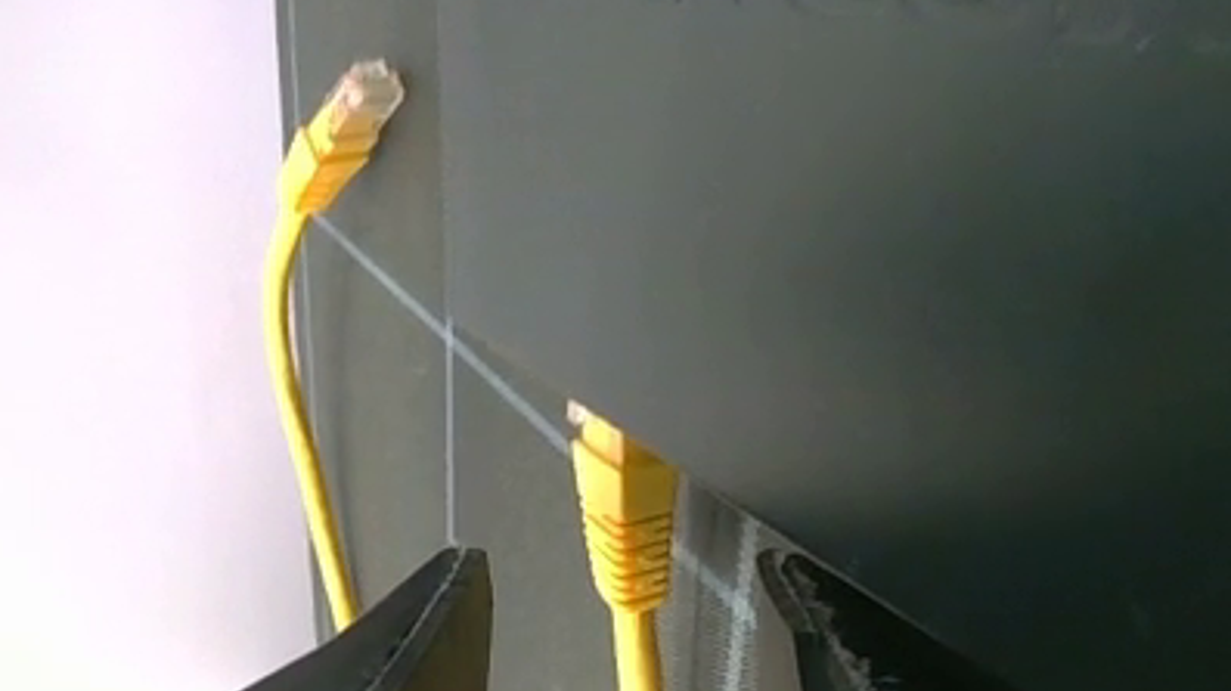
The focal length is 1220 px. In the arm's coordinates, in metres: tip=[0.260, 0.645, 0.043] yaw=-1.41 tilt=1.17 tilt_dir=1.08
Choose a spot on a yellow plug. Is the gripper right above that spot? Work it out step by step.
Yellow plug: at (330, 153)
Going straight down, the gripper lands at: (753, 557)
Error right in the picture ≈ -0.131 m
Error up in the picture ≈ 0.046 m
Picture right, in the arm's axes = (cos(yaw), sin(yaw)) = (cos(-1.41), sin(-1.41)) = (0.160, -0.987)
Picture up, in the arm's axes = (-sin(yaw), cos(yaw)) = (0.987, 0.160)
Move = error right × picture right + error up × picture up = -0.131 × (0.160, -0.987) + 0.046 × (0.987, 0.160) = (0.024, 0.137) m
Goal = tip + move = (0.260, 0.645) + (0.024, 0.137) = (0.284, 0.782) m
Distance to move = √(0.024² + 0.137²) = 0.139 m
Lined up (within 0.02 m)? 0.139 ≥ 0.02, so no
